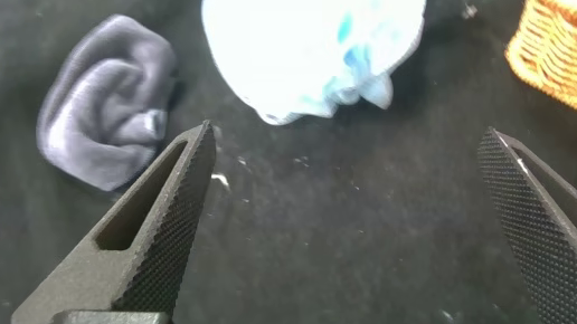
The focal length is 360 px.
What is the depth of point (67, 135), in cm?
26.1
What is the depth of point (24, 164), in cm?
32.6
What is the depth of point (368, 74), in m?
0.21
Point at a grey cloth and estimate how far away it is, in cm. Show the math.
Location: (102, 114)
Edges: (73, 176), (151, 31)
Size in pixels = √((151 − 73)² + (176 − 31)²) = 165 px
Physical size ≈ 12.7 cm
Distance = focal length × physical size ÷ size in pixels = 360 × 12.7 ÷ 165 = 27.7 cm
